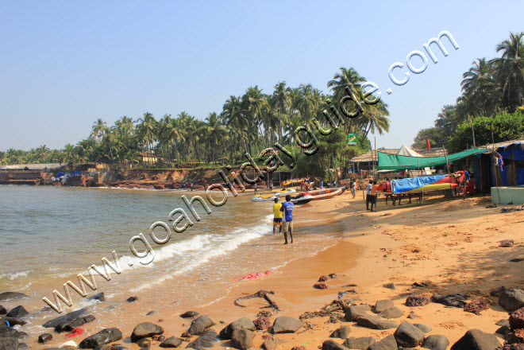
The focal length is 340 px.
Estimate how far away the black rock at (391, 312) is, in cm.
523.8
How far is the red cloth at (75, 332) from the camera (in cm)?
610.5
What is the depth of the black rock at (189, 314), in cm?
650.8
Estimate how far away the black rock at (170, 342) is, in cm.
530.9
